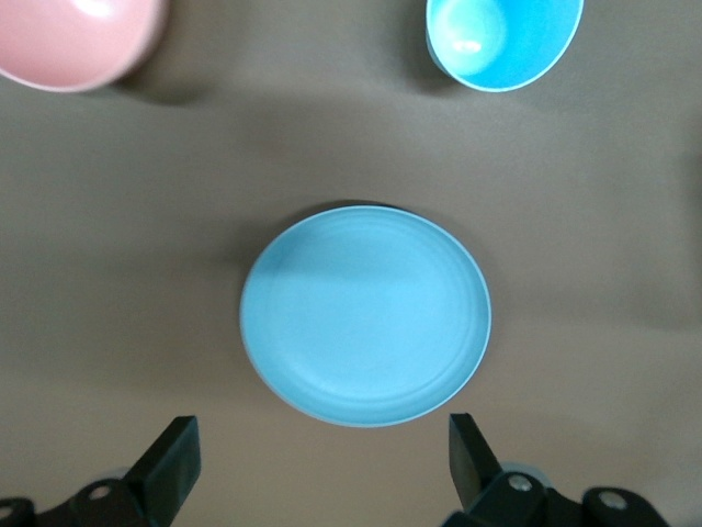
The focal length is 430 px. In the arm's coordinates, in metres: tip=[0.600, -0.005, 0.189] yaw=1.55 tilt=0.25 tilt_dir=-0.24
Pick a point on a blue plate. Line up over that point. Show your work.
Blue plate: pixel (366, 301)
Going straight down, the gripper lands at: (350, 255)
Offset right in the picture ≈ 0.013 m
Offset up in the picture ≈ -0.041 m
Picture right, in the arm's axes = (cos(yaw), sin(yaw)) = (cos(1.55), sin(1.55)) = (0.021, 1.000)
Picture up, in the arm's axes = (-sin(yaw), cos(yaw)) = (-1.000, 0.021)
Move = offset right · picture right + offset up · picture up = 0.013 · (0.021, 1.000) + (-0.041) · (-1.000, 0.021) = (0.041, 0.012) m
Goal = tip + move = (0.600, -0.005) + (0.041, 0.012) = (0.641, 0.007) m
Length of the move = √(0.041² + 0.012²) = 0.043 m
Already lined up (within 0.02 m)? 0.043 ≥ 0.02, so no
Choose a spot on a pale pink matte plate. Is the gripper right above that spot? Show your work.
Pale pink matte plate: pixel (59, 44)
Going straight down, the gripper lands at: (350, 255)
Offset right in the picture ≈ -0.194 m
Offset up in the picture ≈ 0.154 m
Picture right, in the arm's axes = (cos(yaw), sin(yaw)) = (cos(1.55), sin(1.55)) = (0.021, 1.000)
Picture up, in the arm's axes = (-sin(yaw), cos(yaw)) = (-1.000, 0.021)
Move = offset right · picture right + offset up · picture up = -0.194 · (0.021, 1.000) + 0.154 · (-1.000, 0.021) = (-0.158, -0.191) m
Goal = tip + move = (0.600, -0.005) + (-0.158, -0.191) = (0.442, -0.196) m
Length of the move = √((-0.158)² + (-0.191)²) = 0.248 m
Lined up (within 0.02 m)? 0.248 ≥ 0.02, so no
